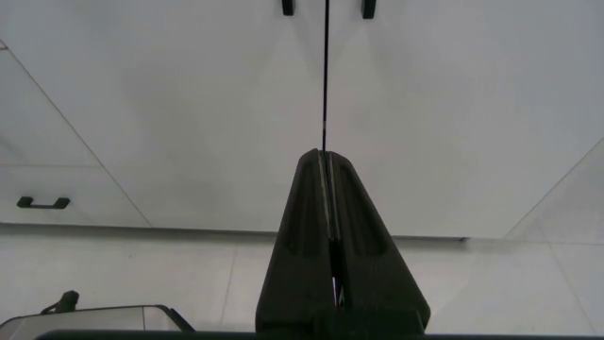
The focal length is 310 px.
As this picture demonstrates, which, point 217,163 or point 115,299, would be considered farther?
point 115,299

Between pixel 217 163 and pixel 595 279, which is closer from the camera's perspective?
pixel 217 163

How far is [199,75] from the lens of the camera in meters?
0.363

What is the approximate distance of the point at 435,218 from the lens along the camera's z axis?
633 mm

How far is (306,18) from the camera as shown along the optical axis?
0.305 m

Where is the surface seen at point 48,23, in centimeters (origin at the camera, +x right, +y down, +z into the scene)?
(-26.6, -15.5, 31.5)

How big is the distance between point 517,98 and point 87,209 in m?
0.807

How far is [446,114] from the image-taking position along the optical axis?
406 mm

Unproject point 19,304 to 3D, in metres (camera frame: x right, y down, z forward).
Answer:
(-0.647, 0.307, 0.690)

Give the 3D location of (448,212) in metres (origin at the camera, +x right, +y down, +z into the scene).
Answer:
(0.299, 0.086, 0.614)

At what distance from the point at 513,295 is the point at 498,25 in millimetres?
613

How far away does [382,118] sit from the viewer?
0.414 m

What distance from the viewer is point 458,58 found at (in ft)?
1.106

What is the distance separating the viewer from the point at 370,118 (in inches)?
16.31

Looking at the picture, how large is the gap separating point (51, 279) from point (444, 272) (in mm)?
932

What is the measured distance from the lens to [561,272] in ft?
2.256

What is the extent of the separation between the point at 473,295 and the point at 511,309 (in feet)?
0.253

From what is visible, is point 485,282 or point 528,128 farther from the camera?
point 485,282

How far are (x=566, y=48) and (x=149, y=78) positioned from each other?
0.474m

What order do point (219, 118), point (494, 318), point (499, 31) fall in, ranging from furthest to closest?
point (494, 318), point (219, 118), point (499, 31)

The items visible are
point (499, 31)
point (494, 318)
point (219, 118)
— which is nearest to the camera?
point (499, 31)

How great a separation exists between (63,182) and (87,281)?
0.290 m

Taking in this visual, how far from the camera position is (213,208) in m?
0.627
